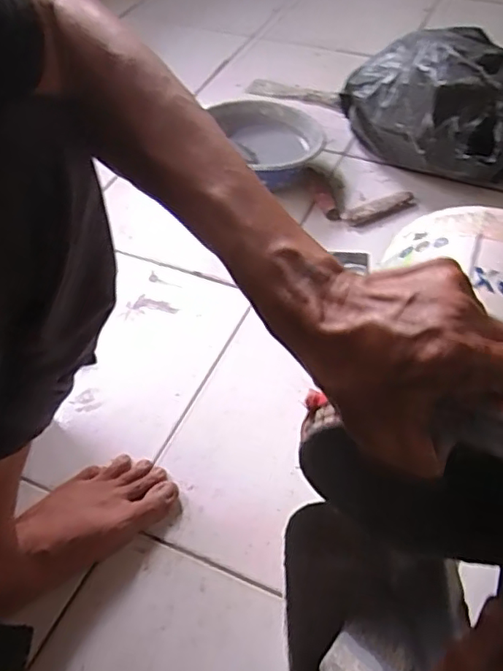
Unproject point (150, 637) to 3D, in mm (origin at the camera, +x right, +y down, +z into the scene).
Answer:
(-85, 261, 512)

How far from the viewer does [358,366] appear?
0.890 ft

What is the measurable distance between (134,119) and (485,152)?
0.523 metres

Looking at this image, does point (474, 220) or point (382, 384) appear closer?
point (382, 384)

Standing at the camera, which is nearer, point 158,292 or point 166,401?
point 166,401

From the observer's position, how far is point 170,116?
327mm

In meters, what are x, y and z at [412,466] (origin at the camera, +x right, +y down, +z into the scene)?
(0.084, 0.068, 0.290)

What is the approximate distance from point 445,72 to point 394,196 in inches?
7.04

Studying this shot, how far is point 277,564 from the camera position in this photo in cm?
53.8

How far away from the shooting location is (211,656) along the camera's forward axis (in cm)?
50.1

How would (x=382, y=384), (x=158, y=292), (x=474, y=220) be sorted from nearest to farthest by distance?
1. (x=382, y=384)
2. (x=474, y=220)
3. (x=158, y=292)

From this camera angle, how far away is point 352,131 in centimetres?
88.3

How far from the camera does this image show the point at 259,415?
0.642m

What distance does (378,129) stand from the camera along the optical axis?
813 millimetres

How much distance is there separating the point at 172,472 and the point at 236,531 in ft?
0.310

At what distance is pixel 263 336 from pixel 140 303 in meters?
0.170

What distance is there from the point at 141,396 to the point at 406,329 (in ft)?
1.515

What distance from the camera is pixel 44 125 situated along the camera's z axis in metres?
0.315

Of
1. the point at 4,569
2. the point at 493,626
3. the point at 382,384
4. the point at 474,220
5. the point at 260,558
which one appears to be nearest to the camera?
the point at 382,384

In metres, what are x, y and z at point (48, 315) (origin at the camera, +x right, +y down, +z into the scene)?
(-0.119, -0.012, 0.352)

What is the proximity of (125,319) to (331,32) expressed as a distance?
0.905m

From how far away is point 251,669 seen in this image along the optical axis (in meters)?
0.492

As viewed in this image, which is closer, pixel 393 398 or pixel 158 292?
pixel 393 398
